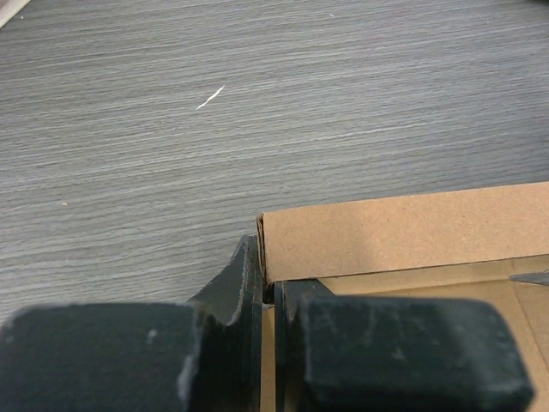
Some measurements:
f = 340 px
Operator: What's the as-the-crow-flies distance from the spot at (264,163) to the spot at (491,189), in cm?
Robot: about 12.7cm
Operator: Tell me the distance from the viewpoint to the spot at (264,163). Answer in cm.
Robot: about 20.6cm
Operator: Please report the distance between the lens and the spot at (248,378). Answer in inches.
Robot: about 2.5in
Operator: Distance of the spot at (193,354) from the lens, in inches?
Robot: about 1.3in
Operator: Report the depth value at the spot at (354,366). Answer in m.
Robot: about 0.030m
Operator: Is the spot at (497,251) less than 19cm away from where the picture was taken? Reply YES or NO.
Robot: YES
